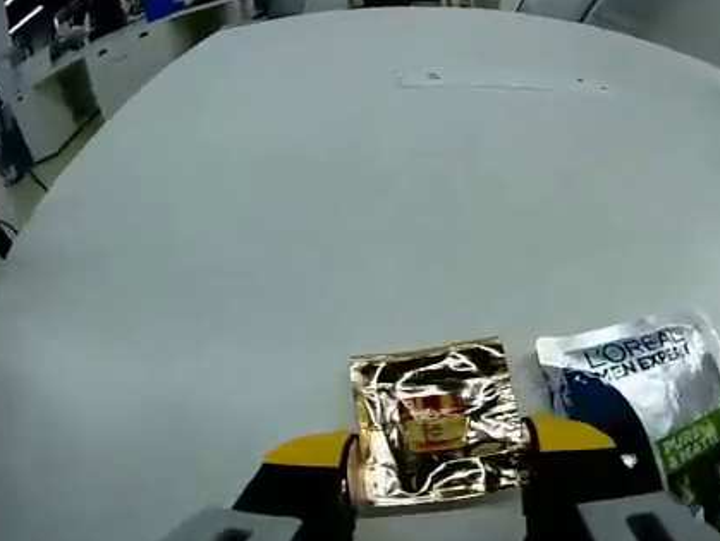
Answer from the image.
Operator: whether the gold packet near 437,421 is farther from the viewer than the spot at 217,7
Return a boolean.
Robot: False
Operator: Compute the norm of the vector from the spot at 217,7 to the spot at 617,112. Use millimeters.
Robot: Straight line: 2685 millimeters.
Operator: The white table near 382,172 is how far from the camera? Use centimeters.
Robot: 24.4 centimeters, roughly.
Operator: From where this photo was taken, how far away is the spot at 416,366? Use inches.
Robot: 5.3 inches.
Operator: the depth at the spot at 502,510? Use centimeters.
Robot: I'd estimate 10.7 centimeters.
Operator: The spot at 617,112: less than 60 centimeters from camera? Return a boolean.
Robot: True
